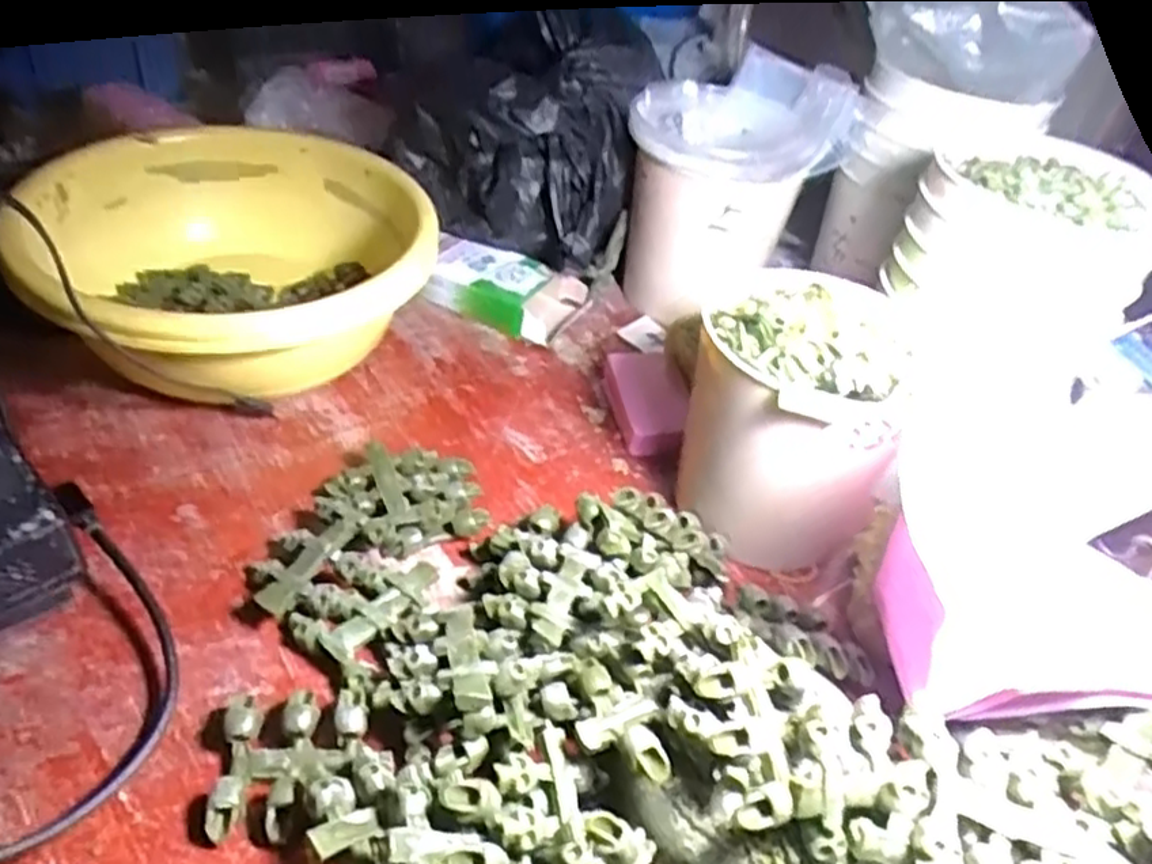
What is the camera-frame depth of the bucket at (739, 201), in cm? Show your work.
Edge pixels: (828, 68), (657, 323)
Real size across the view ≈ 21.9 cm
Size in the image = √((828 - 657)² + (323 - 68)²) = 307 px
Focal length ≈ 830 px
Distance = focal length × real size / size in the image = 830 × 21.9 / 307 = 59.2 cm
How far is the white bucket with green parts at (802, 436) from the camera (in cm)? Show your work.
Edge pixels: (791, 268), (791, 571)
Real size across the view ≈ 15.7 cm
Size in the image = 571 - 268 = 303 px
Distance = focal length × real size / size in the image = 830 × 15.7 / 303 = 43.0 cm
